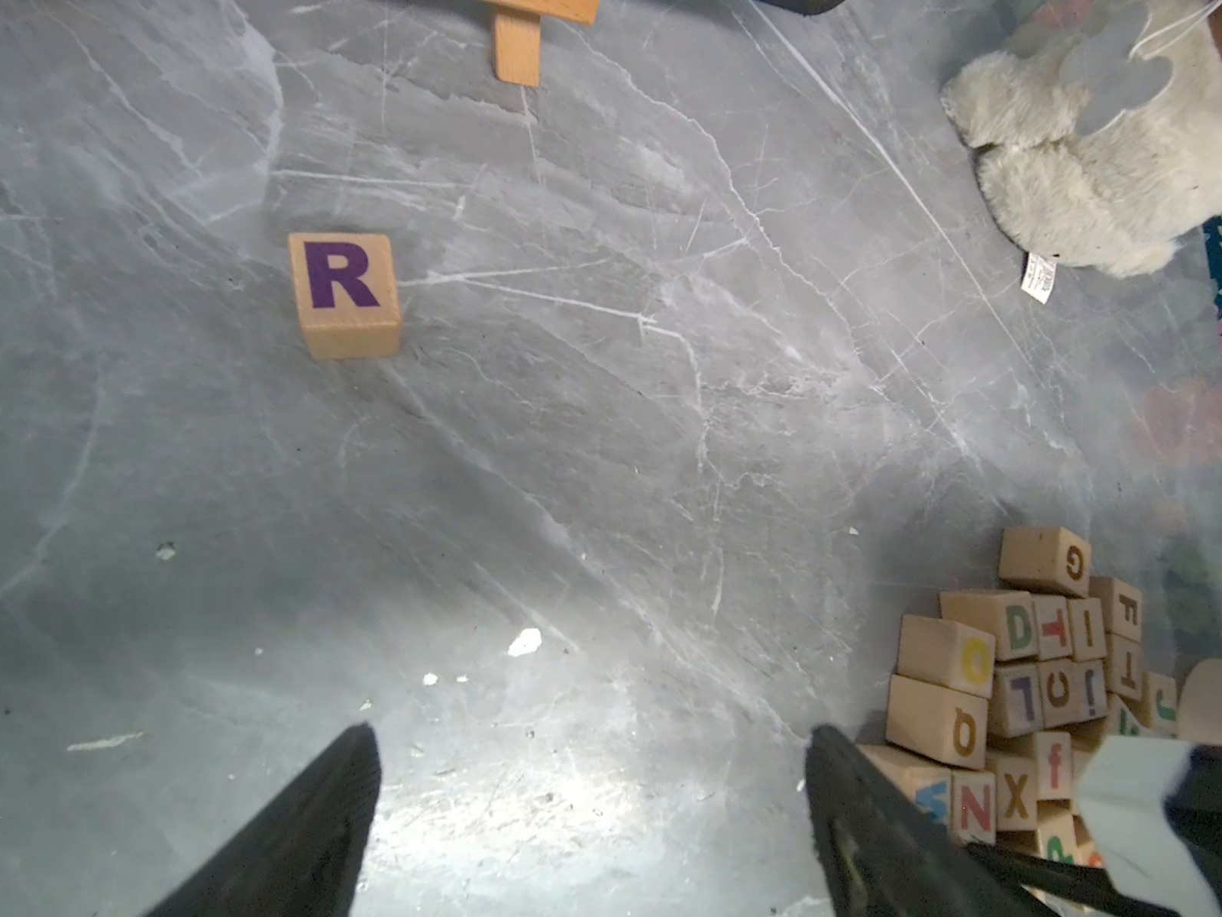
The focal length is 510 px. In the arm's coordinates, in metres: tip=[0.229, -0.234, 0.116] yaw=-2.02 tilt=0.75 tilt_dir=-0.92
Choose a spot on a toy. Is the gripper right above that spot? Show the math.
Toy: at (1083, 175)
Spot straight below the gripper: (488, 659)
Offset right in the image ≈ 0.326 m
Offset up in the image ≈ 0.243 m
Image right, in the arm's axes = (cos(yaw), sin(yaw)) = (cos(-2.02), sin(-2.02)) = (-0.434, -0.901)
Image up, in the arm's axes = (-sin(yaw), cos(yaw)) = (0.901, -0.434)
Move = offset right × image right + offset up × image up = 0.326 × (-0.434, -0.901) + 0.243 × (0.901, -0.434) = (0.077, -0.399) m
Target = tip + move = (0.229, -0.234) + (0.077, -0.399) = (0.306, -0.633) m
Length of the move = √(0.077² + (-0.399)²) = 0.406 m
Lined up (within 0.02 m)? 0.406 ≥ 0.02, so no
